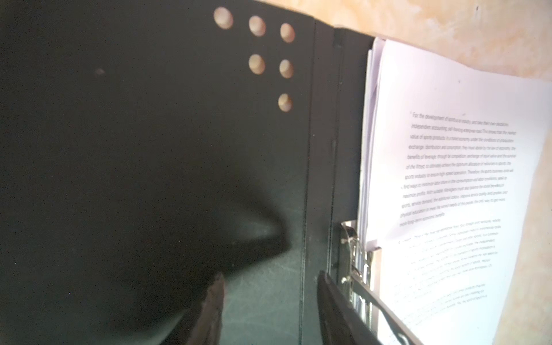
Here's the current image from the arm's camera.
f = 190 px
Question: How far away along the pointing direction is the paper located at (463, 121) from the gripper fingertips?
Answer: 0.093 meters

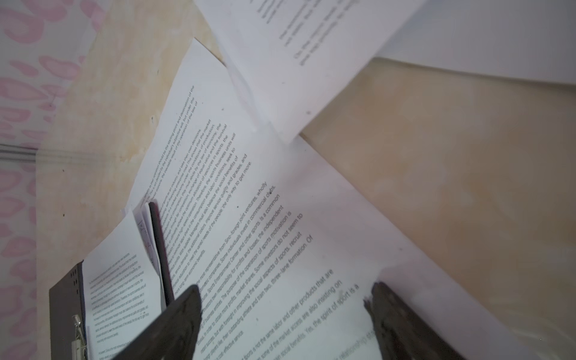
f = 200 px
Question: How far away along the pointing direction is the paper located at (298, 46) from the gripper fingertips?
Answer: 0.070 meters

